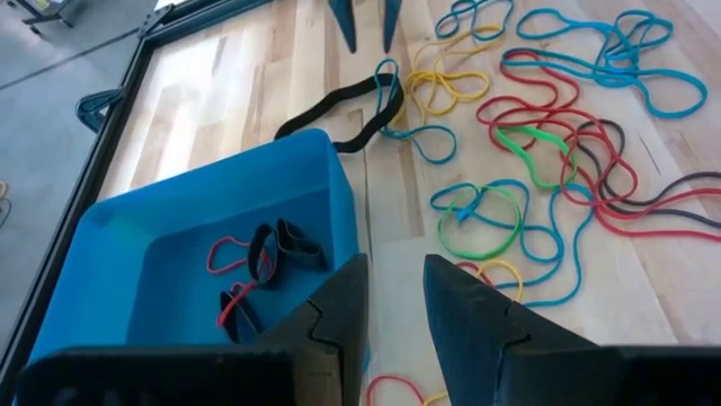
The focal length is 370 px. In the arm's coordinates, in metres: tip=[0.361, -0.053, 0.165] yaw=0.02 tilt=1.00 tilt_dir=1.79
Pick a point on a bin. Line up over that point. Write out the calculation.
Bin: pixel (201, 257)
Where the gripper would land: (454, 372)
Error right in the picture ≈ -0.223 m
Error up in the picture ≈ 0.114 m
Picture right, in the arm's axes = (cos(yaw), sin(yaw)) = (cos(0.02), sin(0.02)) = (1.000, 0.020)
Picture up, in the arm's axes = (-sin(yaw), cos(yaw)) = (-0.020, 1.000)
Move = error right * picture right + error up * picture up = -0.223 * (1.000, 0.020) + 0.114 * (-0.020, 1.000) = (-0.225, 0.110) m
Target = tip + move = (0.361, -0.053) + (-0.225, 0.110) = (0.136, 0.057) m
Distance to move = sqrt((-0.225)^2 + 0.110^2) = 0.250 m
Already lined up (within 0.02 m)? 0.250 >= 0.02, so no
